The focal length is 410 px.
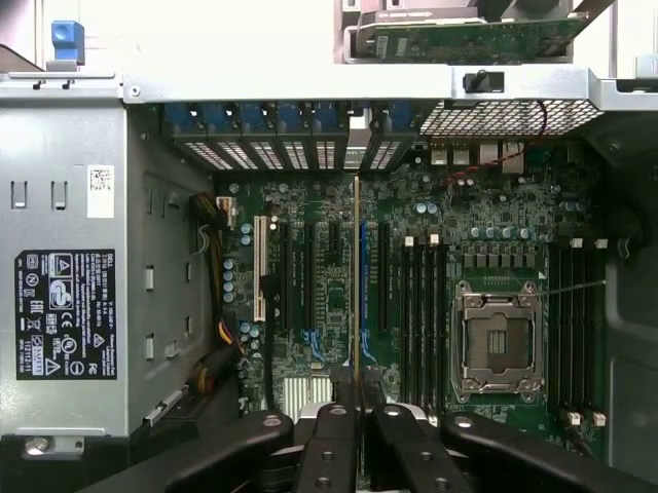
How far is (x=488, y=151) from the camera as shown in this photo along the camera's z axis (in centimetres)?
31.1

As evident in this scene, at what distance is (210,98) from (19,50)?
0.984 feet

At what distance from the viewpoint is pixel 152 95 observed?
19.1cm

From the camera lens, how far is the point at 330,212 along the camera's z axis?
34.0 cm

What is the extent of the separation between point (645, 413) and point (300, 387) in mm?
260

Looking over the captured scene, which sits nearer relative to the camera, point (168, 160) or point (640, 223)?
point (168, 160)

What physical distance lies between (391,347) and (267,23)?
305 millimetres

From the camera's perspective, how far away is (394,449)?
87 mm

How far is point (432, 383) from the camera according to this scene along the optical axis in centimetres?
33.7

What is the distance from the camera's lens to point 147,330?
0.220 meters

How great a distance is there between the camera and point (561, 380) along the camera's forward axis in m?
0.336

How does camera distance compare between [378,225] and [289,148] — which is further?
[378,225]

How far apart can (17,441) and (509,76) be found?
29.8 centimetres

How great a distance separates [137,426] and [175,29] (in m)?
0.332

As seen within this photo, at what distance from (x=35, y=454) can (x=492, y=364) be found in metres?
0.314

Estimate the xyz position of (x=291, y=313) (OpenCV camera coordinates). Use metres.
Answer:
(-0.031, 0.052, 0.341)

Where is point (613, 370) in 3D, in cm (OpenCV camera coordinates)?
(23.5, 9.8, 32.9)

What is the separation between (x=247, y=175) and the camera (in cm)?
34.1

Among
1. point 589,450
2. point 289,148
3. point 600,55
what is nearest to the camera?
point 289,148

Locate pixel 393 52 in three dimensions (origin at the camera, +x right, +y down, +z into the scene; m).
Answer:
(0.051, -0.154, 0.311)

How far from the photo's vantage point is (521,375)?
0.334 metres

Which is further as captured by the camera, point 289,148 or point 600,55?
point 600,55

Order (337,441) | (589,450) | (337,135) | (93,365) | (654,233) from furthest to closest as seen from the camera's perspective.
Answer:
(589,450), (654,233), (337,135), (93,365), (337,441)
